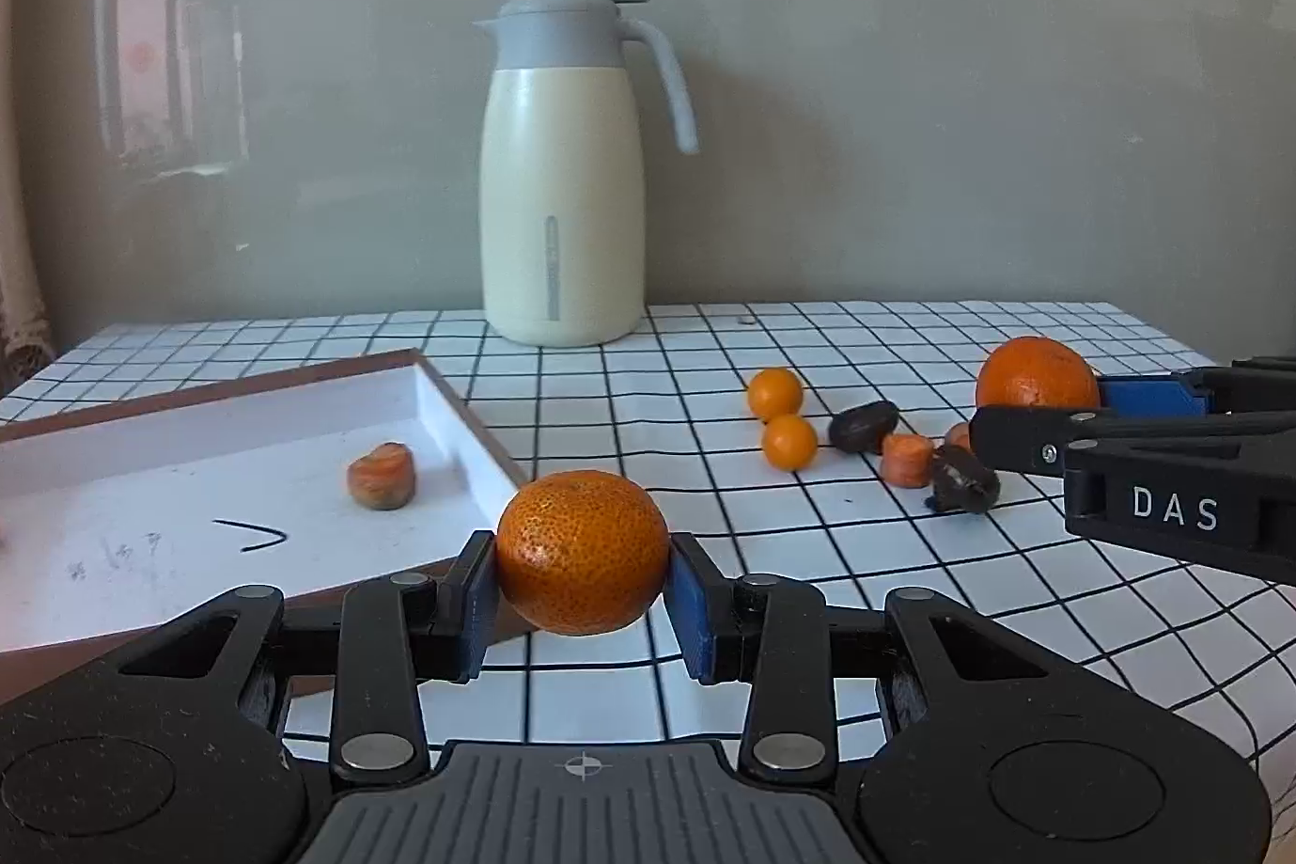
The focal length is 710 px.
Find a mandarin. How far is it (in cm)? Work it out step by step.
Position in the image: (583, 551)
Edge pixels: (495, 553), (669, 553)
Size in pixels = 669 − 495 = 174 px
True size ≈ 3.5 cm
Distance = focal length × true size / size in pixels = 710 × 3.5 / 174 = 14.3 cm
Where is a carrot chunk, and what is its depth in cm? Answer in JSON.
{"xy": [381, 476], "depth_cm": 33.8}
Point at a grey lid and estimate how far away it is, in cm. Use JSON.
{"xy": [556, 35], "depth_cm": 47.6}
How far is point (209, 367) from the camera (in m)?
0.53
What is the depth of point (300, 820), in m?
0.05
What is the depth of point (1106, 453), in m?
0.11
